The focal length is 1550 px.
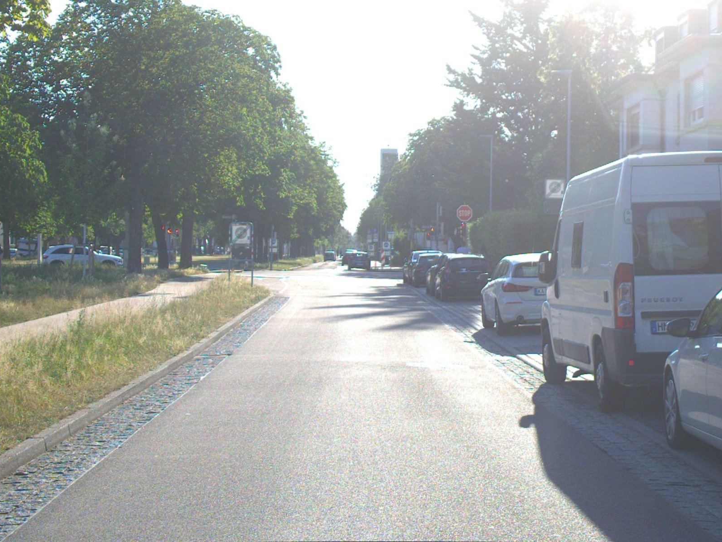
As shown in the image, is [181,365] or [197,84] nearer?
[181,365]

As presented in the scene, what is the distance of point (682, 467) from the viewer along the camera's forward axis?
36.5ft

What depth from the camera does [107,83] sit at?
58803mm

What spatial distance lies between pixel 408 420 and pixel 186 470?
3572 millimetres

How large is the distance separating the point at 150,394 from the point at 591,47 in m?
53.3

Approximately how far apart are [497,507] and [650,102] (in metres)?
43.2

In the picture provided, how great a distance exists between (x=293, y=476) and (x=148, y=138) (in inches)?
1837

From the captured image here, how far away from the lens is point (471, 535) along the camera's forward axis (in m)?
7.96

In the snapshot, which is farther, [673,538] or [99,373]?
[99,373]

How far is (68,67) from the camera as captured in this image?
57.1 metres

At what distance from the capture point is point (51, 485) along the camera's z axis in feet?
32.5

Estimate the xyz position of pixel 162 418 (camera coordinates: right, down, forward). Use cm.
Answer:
(-176, 130, 1373)

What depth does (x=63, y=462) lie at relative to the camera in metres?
10.9

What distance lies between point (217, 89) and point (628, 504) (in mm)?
47893

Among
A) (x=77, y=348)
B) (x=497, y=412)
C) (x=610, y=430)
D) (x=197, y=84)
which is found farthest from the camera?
(x=197, y=84)

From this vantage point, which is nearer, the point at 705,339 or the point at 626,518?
the point at 626,518

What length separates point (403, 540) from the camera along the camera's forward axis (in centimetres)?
780

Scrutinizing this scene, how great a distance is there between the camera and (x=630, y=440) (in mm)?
12682

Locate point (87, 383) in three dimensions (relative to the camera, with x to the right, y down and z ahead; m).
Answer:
(-2.73, 1.12, 15.46)

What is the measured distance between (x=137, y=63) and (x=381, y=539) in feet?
156

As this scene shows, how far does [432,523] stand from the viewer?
8.26 m

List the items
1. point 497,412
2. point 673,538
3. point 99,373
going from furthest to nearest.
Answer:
point 99,373 → point 497,412 → point 673,538

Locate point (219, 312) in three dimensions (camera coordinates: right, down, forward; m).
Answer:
(-2.95, 0.86, 32.40)
